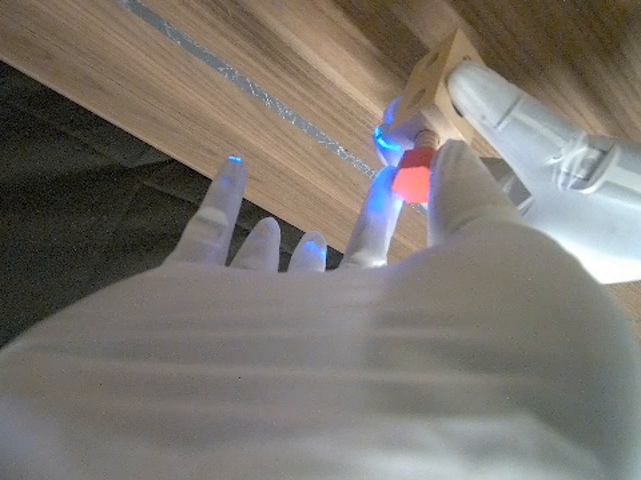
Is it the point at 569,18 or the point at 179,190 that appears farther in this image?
the point at 179,190

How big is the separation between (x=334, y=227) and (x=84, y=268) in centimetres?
40.4

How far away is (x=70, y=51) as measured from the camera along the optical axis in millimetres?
361

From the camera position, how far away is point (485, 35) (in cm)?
22.7

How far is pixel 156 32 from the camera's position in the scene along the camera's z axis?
0.30m

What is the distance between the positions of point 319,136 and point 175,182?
299 mm

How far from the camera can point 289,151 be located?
1.338 feet

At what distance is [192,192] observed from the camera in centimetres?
53.3

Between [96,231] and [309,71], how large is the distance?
0.39 meters

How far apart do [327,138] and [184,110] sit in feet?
0.64

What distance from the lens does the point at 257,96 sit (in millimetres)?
340

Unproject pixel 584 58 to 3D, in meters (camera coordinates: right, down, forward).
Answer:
(0.187, -0.119, 0.223)

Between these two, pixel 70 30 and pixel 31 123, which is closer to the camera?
pixel 70 30

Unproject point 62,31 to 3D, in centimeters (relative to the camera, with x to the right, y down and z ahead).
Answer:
(-29.4, -21.9, 33.7)

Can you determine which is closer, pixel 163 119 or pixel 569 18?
pixel 569 18

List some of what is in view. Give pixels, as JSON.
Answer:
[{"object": "screw", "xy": [414, 174]}]

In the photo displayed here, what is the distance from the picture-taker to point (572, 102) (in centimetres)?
25.1

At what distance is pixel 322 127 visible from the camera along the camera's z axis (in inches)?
13.82
